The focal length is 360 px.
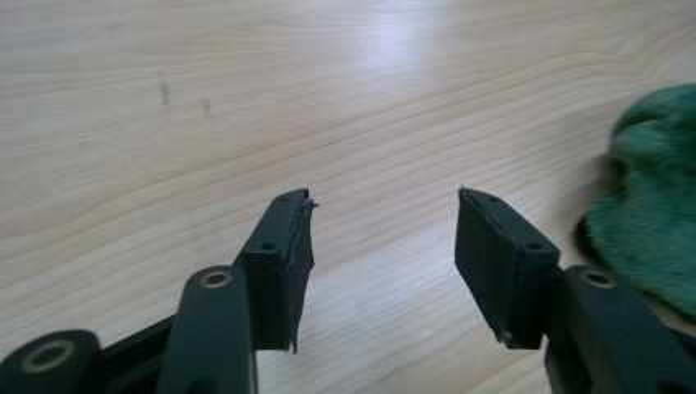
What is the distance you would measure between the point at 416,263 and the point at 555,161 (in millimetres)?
108

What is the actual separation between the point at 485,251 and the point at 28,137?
0.735 feet

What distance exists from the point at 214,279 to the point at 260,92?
0.164 m

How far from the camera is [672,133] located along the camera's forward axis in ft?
0.549

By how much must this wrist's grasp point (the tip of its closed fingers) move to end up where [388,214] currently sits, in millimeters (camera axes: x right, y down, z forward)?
(10, 1, 61)

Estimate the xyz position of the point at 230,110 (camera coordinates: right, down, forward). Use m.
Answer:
(-0.067, -0.049, 0.202)

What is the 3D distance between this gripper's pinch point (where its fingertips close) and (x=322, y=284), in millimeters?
54

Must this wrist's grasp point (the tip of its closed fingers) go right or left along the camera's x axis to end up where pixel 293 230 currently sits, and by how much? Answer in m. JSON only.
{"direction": "left", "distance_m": 0.022}

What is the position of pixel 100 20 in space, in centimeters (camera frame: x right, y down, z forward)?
(-16.5, -11.8, 23.5)

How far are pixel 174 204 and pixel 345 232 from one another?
3.23 inches

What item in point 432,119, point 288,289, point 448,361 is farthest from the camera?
point 432,119

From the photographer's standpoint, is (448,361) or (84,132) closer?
(448,361)

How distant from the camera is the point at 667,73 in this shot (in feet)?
0.834

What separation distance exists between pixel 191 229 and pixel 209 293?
0.108m

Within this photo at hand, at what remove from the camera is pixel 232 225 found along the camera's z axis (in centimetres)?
16.5

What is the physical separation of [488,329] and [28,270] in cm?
19.4

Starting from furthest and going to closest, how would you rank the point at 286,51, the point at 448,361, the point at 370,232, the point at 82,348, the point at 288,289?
1. the point at 286,51
2. the point at 370,232
3. the point at 448,361
4. the point at 288,289
5. the point at 82,348

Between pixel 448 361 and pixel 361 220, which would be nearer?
pixel 448 361

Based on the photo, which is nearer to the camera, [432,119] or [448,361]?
[448,361]

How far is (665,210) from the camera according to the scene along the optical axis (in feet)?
0.546

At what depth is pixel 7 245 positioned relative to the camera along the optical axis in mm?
152

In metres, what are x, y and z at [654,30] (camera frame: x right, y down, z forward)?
(0.244, -0.133, 0.283)

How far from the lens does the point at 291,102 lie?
0.686 feet

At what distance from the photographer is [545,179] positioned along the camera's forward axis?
7.64 inches

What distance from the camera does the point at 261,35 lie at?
240 mm

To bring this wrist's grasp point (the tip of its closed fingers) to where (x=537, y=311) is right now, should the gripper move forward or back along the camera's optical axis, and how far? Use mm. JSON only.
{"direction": "back", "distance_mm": 39}

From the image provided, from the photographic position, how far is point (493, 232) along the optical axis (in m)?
0.082
